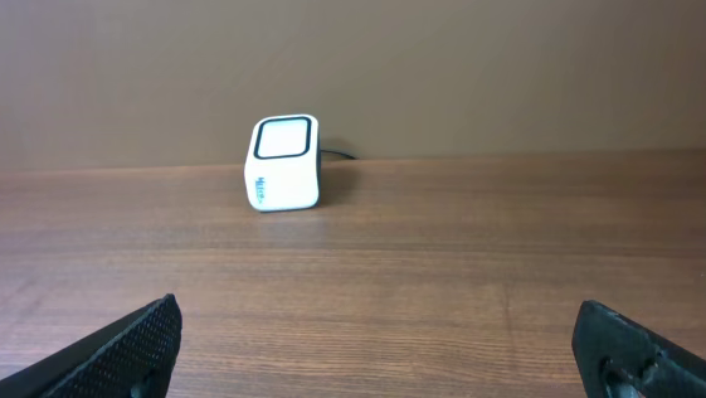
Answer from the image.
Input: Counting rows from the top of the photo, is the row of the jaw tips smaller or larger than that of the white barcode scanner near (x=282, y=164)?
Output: larger
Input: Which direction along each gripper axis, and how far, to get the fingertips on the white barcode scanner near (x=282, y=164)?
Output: left 0.119 metres, down 0.131 metres, forward 0.387 metres
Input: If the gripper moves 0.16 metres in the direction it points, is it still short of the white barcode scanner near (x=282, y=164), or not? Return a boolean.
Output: true
